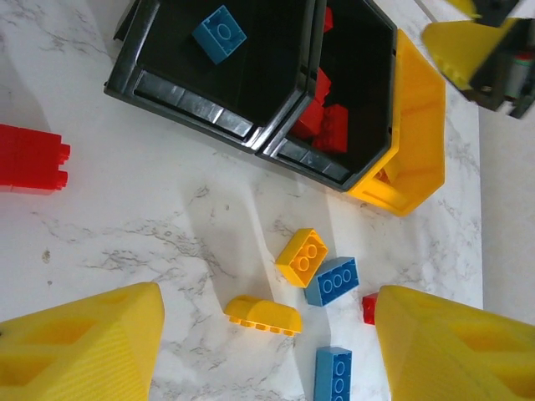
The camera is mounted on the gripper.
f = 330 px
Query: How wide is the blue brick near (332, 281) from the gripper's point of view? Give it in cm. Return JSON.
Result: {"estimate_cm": 3.7}
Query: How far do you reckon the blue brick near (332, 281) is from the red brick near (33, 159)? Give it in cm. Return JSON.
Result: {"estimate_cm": 26.8}
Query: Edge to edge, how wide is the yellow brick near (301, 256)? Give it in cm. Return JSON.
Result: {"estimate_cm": 3.8}
